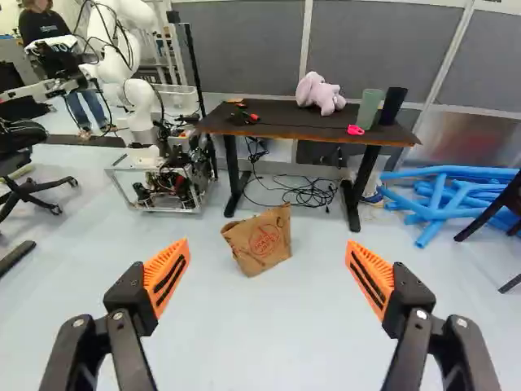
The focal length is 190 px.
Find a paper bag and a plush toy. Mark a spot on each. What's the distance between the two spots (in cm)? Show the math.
Paper bag: pixel (262, 243), depth ≈ 103.4 cm
Plush toy: pixel (321, 95), depth ≈ 111.7 cm
Offset across the image ≈ 90.0 cm
Depth offset = 111.7 - 103.4 = 8.3 cm
Straight-line distance = √(offset across the image² + depth offset²) = √(90.0² + 8.3²) = 90.4 cm
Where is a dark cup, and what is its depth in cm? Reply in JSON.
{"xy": [392, 107], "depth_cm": 96.9}
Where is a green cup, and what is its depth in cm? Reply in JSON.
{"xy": [368, 110], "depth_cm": 90.5}
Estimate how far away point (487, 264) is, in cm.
113.4
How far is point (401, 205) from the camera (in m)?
1.416
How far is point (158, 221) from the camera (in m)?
1.373
